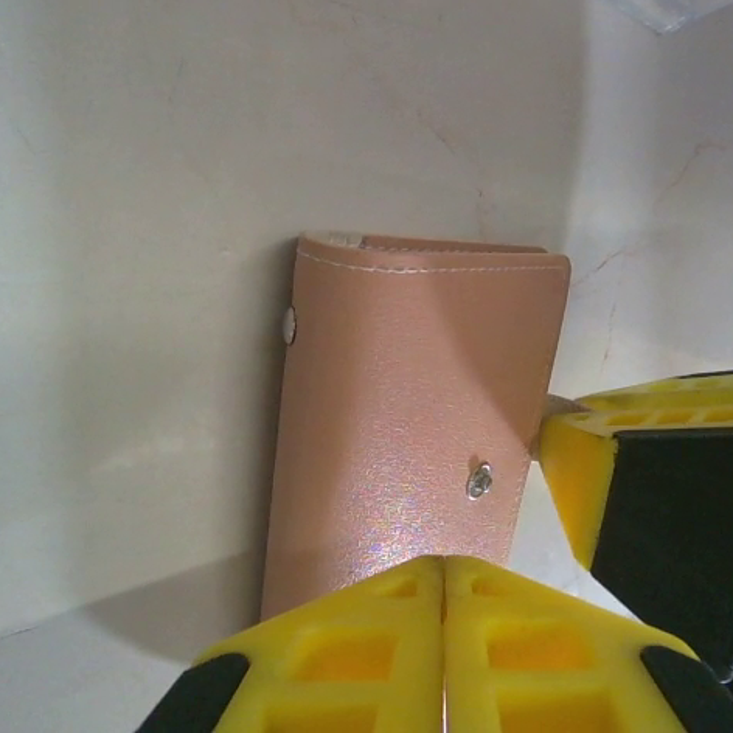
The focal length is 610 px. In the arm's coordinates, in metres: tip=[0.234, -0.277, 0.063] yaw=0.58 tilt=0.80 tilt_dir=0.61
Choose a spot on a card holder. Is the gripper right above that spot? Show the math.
Card holder: pixel (402, 415)
Where the gripper would land: (333, 507)
Error right in the image ≈ 0.016 m
Error up in the image ≈ 0.013 m
Image right, in the arm's axes = (cos(yaw), sin(yaw)) = (cos(0.58), sin(0.58)) = (0.836, 0.548)
Image up, in the arm's axes = (-sin(yaw), cos(yaw)) = (-0.548, 0.836)
Move = error right × image right + error up × image up = 0.016 × (0.836, 0.548) + 0.013 × (-0.548, 0.836) = (0.006, 0.020) m
Target = tip + move = (0.234, -0.277) + (0.006, 0.020) = (0.240, -0.257) m
Distance to move = √(0.006² + 0.020²) = 0.021 m
Lined up (within 0.02 m)? 0.021 ≥ 0.02, so no
